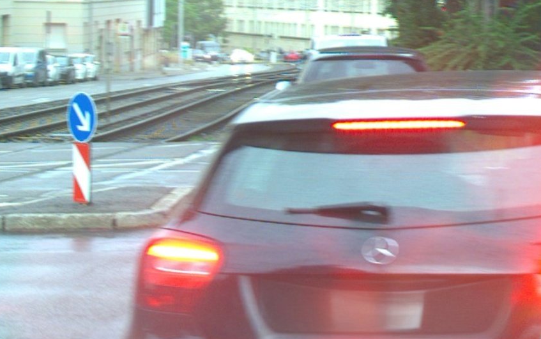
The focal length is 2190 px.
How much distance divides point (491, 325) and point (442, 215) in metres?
0.31

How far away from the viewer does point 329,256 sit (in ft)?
19.4

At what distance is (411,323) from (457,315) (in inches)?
6.0

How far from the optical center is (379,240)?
5.86m

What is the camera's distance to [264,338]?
5881 mm

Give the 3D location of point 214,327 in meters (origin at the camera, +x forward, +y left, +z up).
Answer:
(5.95, 0.15, -0.42)

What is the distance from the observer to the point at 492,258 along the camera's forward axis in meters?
5.79

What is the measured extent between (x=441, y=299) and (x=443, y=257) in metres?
0.16

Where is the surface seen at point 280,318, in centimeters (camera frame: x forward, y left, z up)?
(592, -3, -40)

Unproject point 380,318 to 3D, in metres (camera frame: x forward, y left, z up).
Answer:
(5.82, -0.29, -0.39)

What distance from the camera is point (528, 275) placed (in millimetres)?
5754

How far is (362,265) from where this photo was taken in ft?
19.2

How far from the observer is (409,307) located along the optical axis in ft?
18.8

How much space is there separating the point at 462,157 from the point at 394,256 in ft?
1.05

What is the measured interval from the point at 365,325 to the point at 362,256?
0.21 m

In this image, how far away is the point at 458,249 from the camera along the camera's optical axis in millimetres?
5817

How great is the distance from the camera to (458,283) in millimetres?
5829

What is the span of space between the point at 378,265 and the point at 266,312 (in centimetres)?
39
